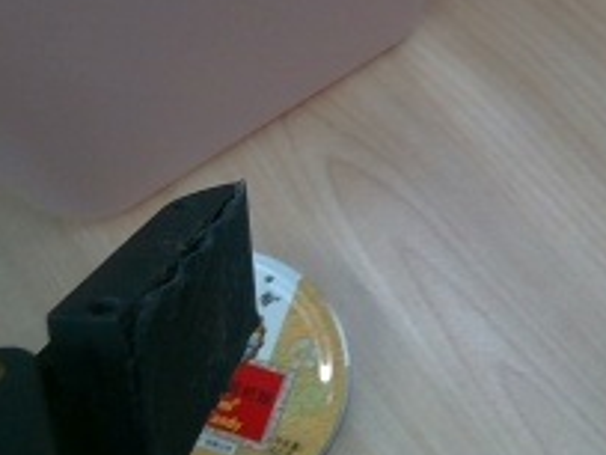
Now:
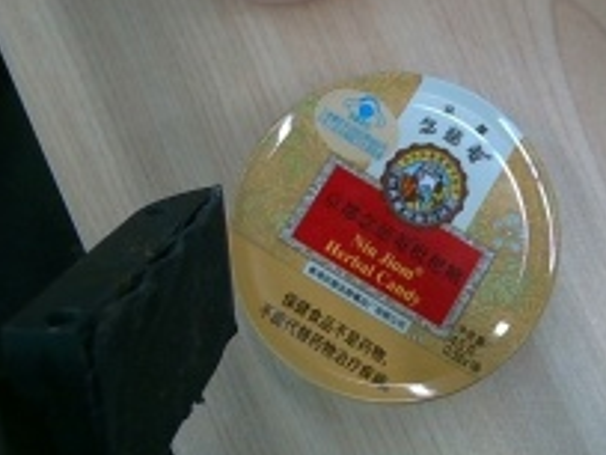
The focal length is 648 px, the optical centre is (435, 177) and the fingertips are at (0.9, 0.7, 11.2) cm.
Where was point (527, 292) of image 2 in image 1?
[326, 397]
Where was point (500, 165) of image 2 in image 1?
[288, 302]
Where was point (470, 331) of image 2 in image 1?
[285, 440]
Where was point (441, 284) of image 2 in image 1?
[255, 407]
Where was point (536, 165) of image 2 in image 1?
[318, 295]
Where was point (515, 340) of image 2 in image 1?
[322, 438]
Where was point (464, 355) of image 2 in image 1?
out of view
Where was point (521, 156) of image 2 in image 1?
[305, 291]
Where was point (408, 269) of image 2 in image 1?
[227, 402]
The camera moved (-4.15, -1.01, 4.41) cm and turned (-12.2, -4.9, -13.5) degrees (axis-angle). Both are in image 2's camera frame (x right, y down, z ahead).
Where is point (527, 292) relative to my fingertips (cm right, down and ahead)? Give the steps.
In image 1: (326, 397)
Lens distortion: small
Without the rotation = (326, 397) rotated by (12.2, 4.9, 13.5) degrees = (356, 228)
Parallax in x = 356 - 527 = -171 px
Pixels from centre = 356 - 435 = -79 px
Depth = (focal length × move right - pixels from centre × move ahead) / parallax = (648 × (-4.15) - (-79) × 4.41) / (-171) = (-2689.2 - (-348.39)) / (-171) = -2340.81 / (-171) = 13.7 cm
Right of the camera = (x - centre x) × depth / focal length = (527 - 435) × 13.7 / 648 = 1.9 cm
Down from the camera = (y - centre y) × depth / focal length = (292 - 177) × 13.7 / 648 = 2.4 cm
Offset = (right, down, depth) - fingertips = (1.9, 2.4, 13.7) - (0.9, 0.7, 11.2) = (1.0, 1.7, 2.5) cm
Would closing now pinch that exact spot? no
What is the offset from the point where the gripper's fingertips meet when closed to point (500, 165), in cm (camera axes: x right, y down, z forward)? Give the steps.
In image 1: (288, 302)
Lens distortion: small
Without the rotation = (288, 302) rotated by (12.2, 4.9, 13.5) degrees = (338, 133)
Parallax in x = 338 - 500 = -162 px
Pixels from centre = 338 - 435 = -97 px
Depth = (focal length × move right - pixels from centre × move ahead) / parallax = (648 × (-4.15) - (-97) × 4.41) / (-162) = (-2689.2 - (-427.77)) / (-162) = -2261.43 / (-162) = 14.0 cm
Right of the camera = (x - centre x) × depth / focal length = (500 - 435) × 14.0 / 648 = 1.4 cm
Down from the camera = (y - centre y) × depth / focal length = (165 - 177) × 14.0 / 648 = -0.3 cm
Offset = (right, down, depth) - fingertips = (1.4, -0.3, 14.0) - (0.9, 0.7, 11.2) = (0.5, -1.0, 2.8) cm
Would closing now pinch that exact spot? no
